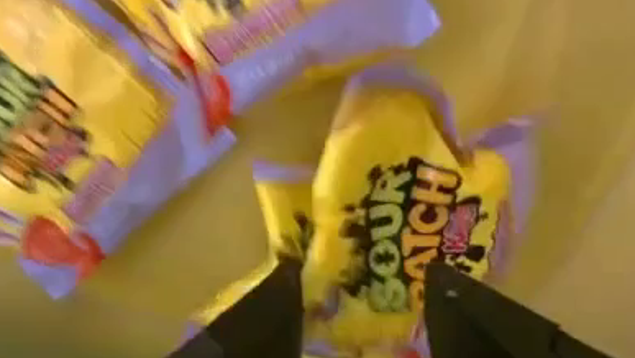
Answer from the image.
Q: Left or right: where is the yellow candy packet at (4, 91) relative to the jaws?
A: It's left for the yellow candy packet at (4, 91).
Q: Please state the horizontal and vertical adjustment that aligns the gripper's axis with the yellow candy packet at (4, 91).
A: Go 3.7 in left and 1.3 in up.
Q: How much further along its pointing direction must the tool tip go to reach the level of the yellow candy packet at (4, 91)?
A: 1.7 in forward.
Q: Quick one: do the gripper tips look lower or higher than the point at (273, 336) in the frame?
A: The gripper tips are higher in the frame.
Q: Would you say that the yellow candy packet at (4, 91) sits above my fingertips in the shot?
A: Yes.
